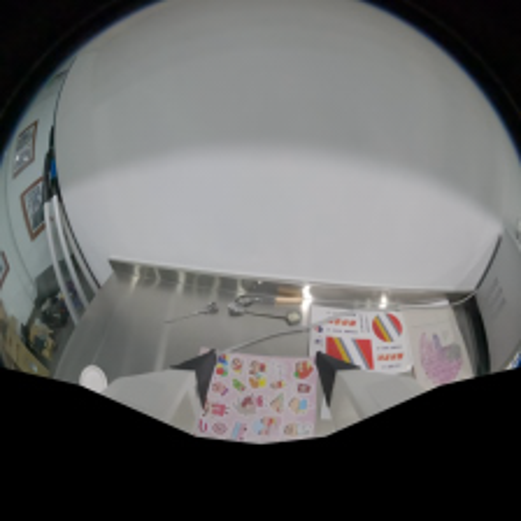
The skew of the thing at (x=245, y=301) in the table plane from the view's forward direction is 90 deg.
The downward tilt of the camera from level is 39 deg.
